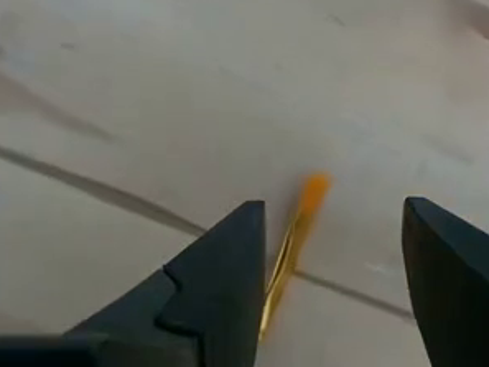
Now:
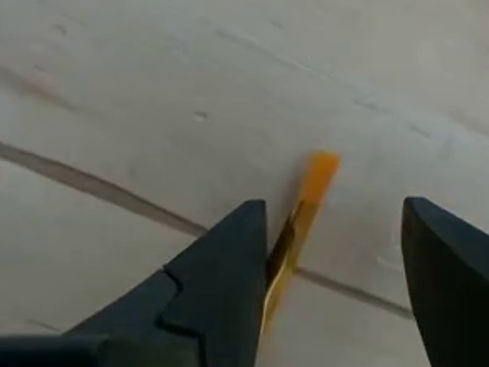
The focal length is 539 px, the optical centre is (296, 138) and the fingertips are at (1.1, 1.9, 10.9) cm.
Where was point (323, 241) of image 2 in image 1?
[320, 248]
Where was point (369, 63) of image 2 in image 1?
[354, 99]
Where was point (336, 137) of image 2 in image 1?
[328, 160]
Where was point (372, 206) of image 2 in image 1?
[362, 217]
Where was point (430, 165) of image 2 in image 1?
[409, 183]
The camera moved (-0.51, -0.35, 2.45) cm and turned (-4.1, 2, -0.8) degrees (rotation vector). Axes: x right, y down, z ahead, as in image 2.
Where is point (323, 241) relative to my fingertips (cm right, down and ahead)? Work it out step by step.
Match in image 1: (320, 248)
Lens distortion: small
With the camera's turn undone = (320, 248) rotated by (4.1, -2, 0.8) degrees = (300, 208)
Shift in y = 208 - 241 = -33 px
Pixels from centre = 208 - 138 = 70 px
Depth = (focal length * move down - pixels from centre * move ahead) / shift = (539 * (-0.35) - 70 * 2.45) / (-33) = (-188.65 - 171.5) / (-33) = -360.15 / (-33) = 10.9 cm
Right of the camera = (x - centre x) * depth / focal length = (323 - 296) * 10.9 / 539 = 0.5 cm
Down from the camera = (y - centre y) * depth / focal length = (241 - 138) * 10.9 / 539 = 2.1 cm
Offset = (right, down, depth) - fingertips = (0.5, 2.1, 10.9) - (1.1, 1.9, 10.9) = (-0.6, 0.2, 0.0) cm
Between the fingers? yes
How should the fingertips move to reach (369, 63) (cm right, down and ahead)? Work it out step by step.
Match in image 1: (354, 99)
Lens distortion: small
With the camera's turn undone = (354, 99) rotated by (4.1, -2, 0.8) degrees = (336, 61)
Shift in x = 336 - 369 = -33 px
Pixels from centre = 336 - 296 = 40 px
Depth = (focal length * move right - pixels from centre * move ahead) / shift = (539 * (-0.51) - 40 * 2.45) / (-33) = (-274.89 - 98) / (-33) = -372.89 / (-33) = 11.3 cm
Right of the camera = (x - centre x) * depth / focal length = (369 - 296) * 11.3 / 539 = 1.5 cm
Down from the camera = (y - centre y) * depth / focal length = (63 - 138) * 11.3 / 539 = -1.6 cm
Offset = (right, down, depth) - fingertips = (1.5, -1.6, 11.3) - (1.1, 1.9, 10.9) = (0.4, -3.5, 0.4) cm
Between the fingers? no
